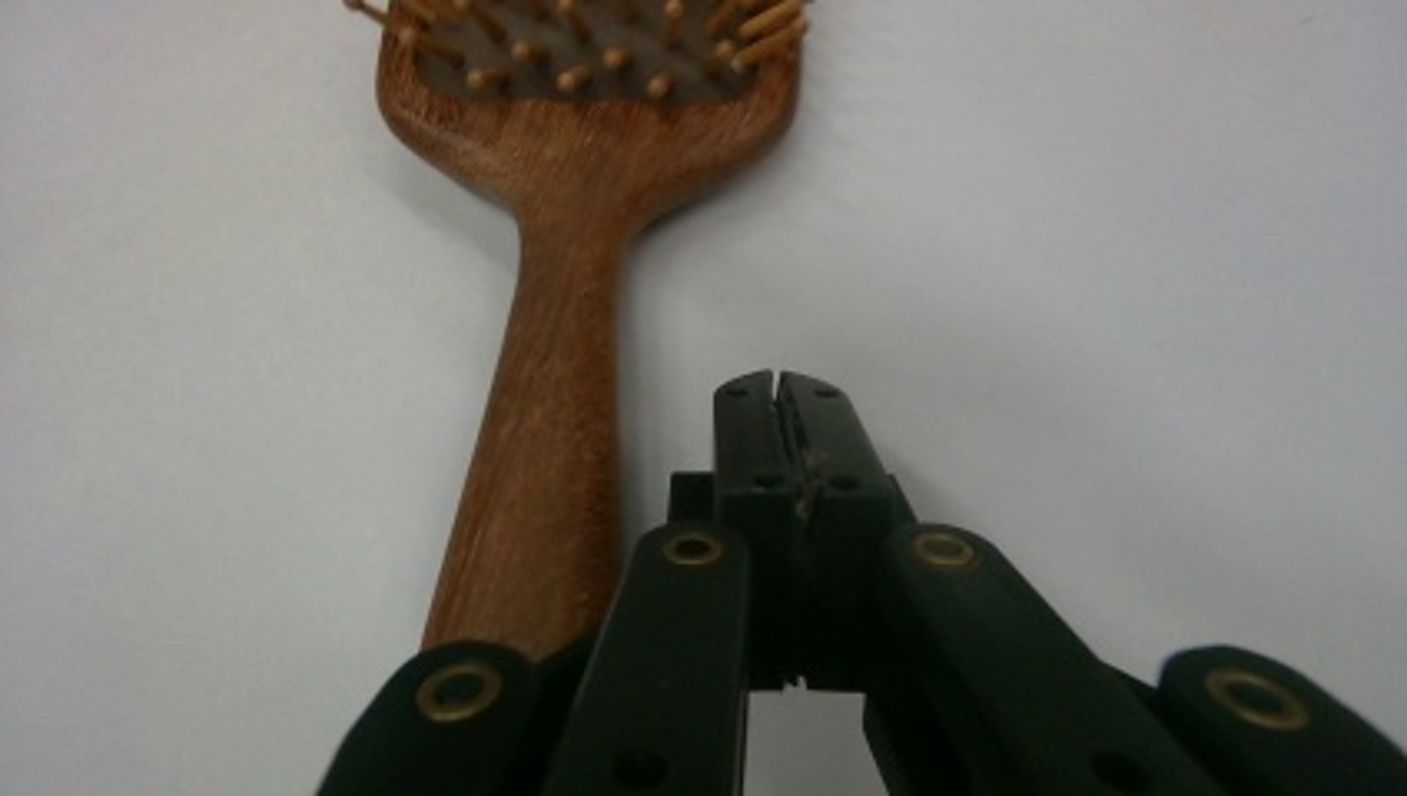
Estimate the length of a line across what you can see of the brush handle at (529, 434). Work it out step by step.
Actual size ≈ 2.1 cm
Edge pixels: (481, 423), (616, 454)
Apparent size = √((616 - 481)² + (454 - 423)²) = 139 px
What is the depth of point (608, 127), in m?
0.129
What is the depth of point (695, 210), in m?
0.142
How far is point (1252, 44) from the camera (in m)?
0.160
